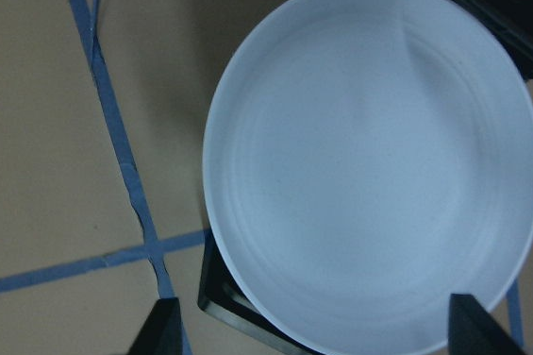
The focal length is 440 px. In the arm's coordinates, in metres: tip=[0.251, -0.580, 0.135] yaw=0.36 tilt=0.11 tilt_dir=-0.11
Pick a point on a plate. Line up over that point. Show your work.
Plate: at (374, 153)
Where the gripper would land: (284, 225)
Error right in the image: about 0.056 m
Error up in the image: about 0.038 m
Image right, in the arm's axes = (cos(yaw), sin(yaw)) = (cos(0.36), sin(0.36)) = (0.936, 0.352)
Image up, in the arm's axes = (-sin(yaw), cos(yaw)) = (-0.352, 0.936)
Move = error right * image right + error up * image up = 0.056 * (0.936, 0.352) + 0.038 * (-0.352, 0.936) = (0.039, 0.055) m
New position = tip + move = (0.251, -0.580) + (0.039, 0.055) = (0.290, -0.525) m
Distance to move = sqrt(0.039^2 + 0.055^2) = 0.067 m
Already lined up (within 0.02 m)? 0.067 >= 0.02, so no
